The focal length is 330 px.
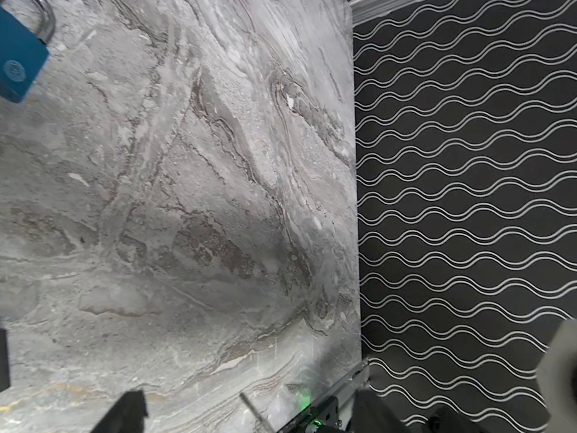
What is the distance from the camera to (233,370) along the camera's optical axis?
0.33 meters

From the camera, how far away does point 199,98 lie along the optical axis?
12.12 inches

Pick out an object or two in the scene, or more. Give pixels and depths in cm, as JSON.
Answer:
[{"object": "key", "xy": [259, 417], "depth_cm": 35.1}]

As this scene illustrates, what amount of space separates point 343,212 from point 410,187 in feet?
0.57

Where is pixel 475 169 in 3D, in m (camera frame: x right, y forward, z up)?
(0.341, 0.664, 0.083)

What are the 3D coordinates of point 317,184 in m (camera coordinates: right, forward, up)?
(0.044, 0.544, 0.049)

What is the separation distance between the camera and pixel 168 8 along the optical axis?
27.9 cm

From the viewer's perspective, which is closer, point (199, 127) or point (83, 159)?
point (83, 159)

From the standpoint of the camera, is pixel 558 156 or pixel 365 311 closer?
pixel 558 156

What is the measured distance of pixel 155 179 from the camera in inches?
10.14

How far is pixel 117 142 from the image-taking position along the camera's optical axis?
0.23 meters

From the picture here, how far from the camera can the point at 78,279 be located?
0.657 feet

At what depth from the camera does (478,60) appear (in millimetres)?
683

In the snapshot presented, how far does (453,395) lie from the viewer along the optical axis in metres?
0.64

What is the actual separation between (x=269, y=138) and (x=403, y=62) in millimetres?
486

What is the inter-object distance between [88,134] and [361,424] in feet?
0.72

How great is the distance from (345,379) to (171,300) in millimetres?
435

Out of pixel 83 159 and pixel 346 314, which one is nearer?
pixel 83 159
